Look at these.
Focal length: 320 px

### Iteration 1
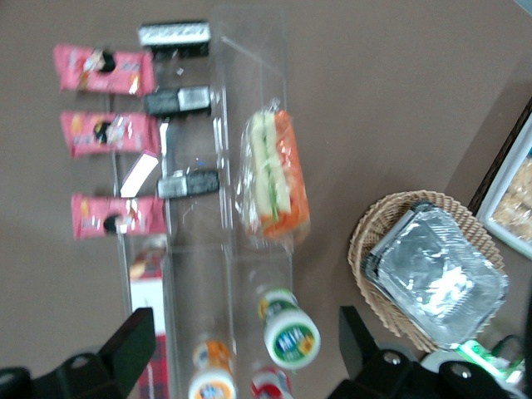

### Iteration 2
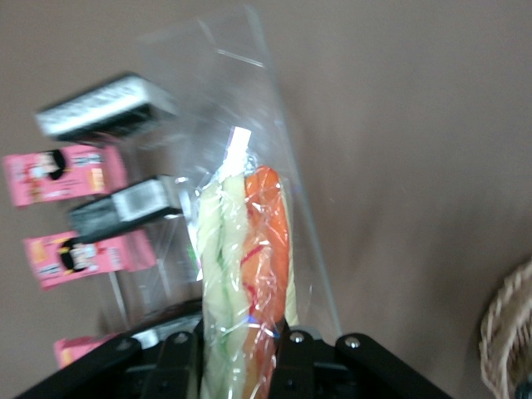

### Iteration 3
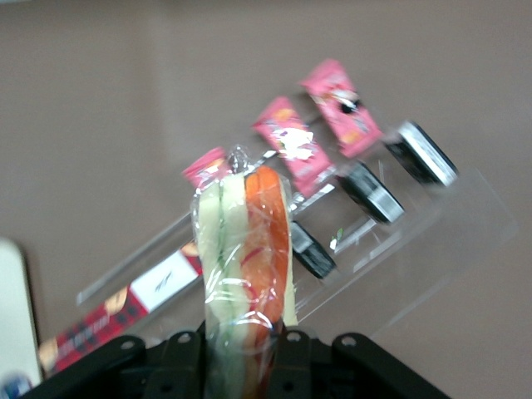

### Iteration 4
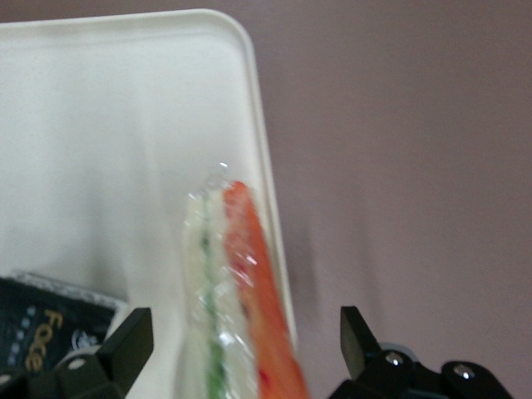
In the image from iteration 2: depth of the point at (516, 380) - 11 inches
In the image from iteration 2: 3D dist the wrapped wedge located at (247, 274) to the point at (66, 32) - 16 inches
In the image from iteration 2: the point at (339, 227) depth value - 14 inches
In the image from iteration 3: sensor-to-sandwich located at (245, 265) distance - 5 inches
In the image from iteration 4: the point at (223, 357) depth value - 7 inches
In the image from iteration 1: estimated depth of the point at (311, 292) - 22 inches
